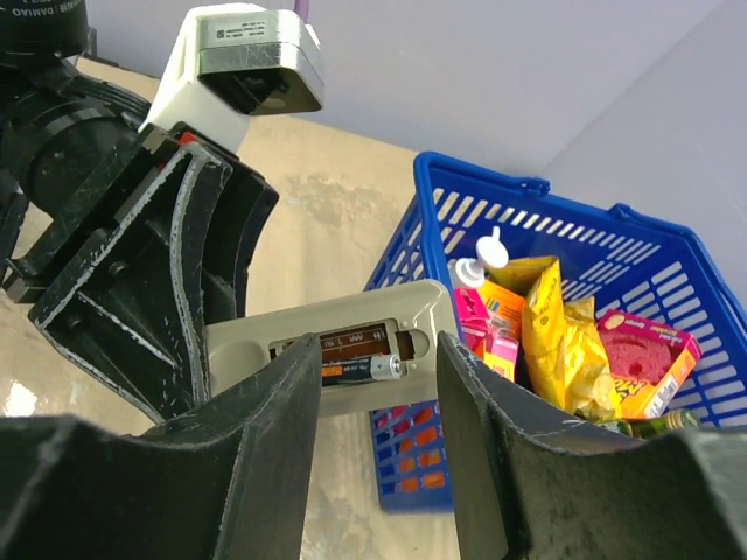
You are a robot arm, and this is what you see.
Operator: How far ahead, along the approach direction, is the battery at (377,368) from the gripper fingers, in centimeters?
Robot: 0.8 cm
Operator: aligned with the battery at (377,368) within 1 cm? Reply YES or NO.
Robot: NO
